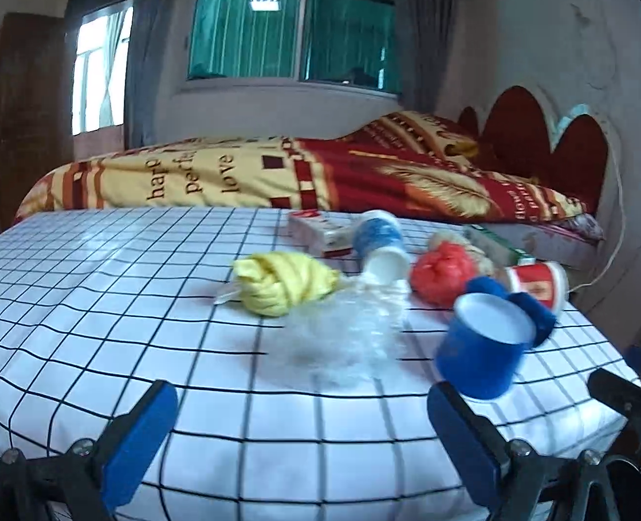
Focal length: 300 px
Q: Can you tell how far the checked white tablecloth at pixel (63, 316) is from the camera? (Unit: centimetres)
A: 21.5
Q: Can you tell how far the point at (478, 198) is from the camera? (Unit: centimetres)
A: 67.7
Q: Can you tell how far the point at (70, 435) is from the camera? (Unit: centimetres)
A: 11.4
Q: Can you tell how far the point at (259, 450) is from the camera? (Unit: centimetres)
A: 14.3
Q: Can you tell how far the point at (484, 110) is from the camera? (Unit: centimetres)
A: 155.3
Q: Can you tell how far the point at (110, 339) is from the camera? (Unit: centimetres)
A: 20.3
